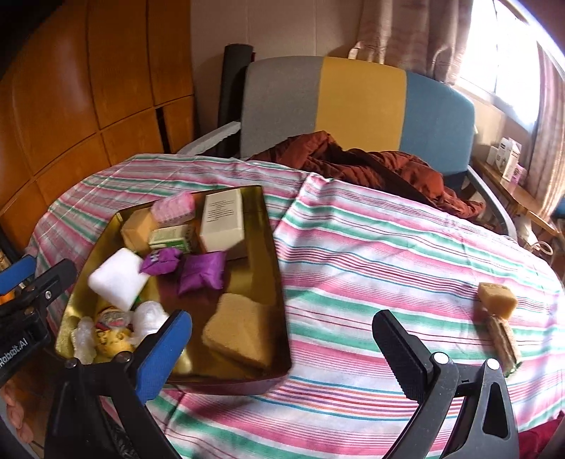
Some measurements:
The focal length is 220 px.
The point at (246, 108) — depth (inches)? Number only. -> 36.5
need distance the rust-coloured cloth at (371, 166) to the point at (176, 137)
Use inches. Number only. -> 46.7
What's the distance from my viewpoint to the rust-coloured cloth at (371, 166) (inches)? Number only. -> 20.8
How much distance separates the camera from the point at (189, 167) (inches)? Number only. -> 21.0
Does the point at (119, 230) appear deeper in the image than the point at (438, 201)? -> No
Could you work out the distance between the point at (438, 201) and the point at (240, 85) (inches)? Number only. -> 43.3
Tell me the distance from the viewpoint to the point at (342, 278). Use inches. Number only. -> 10.7
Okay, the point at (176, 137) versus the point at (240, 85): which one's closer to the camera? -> point at (240, 85)
